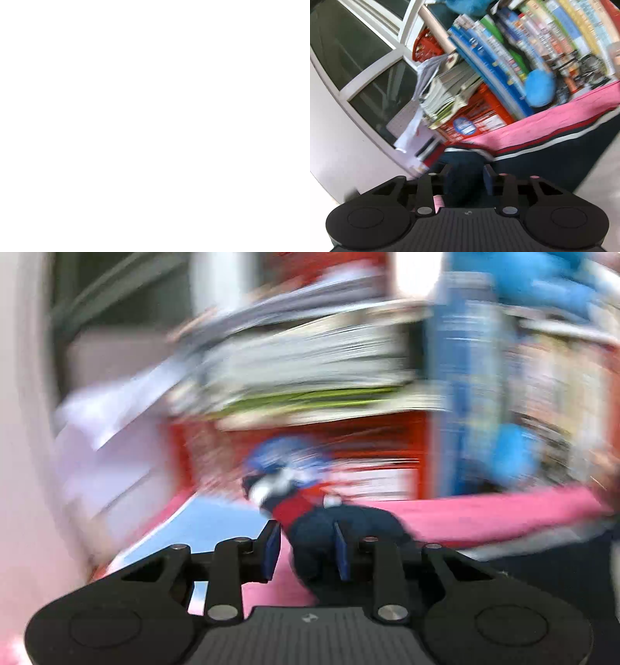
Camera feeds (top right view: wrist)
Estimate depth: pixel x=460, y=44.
27.9 centimetres
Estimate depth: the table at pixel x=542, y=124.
26.5 centimetres
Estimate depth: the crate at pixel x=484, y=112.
38.8 centimetres
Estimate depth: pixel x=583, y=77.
21.3 centimetres
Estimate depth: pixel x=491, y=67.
29.4 centimetres
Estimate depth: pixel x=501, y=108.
34.5 centimetres
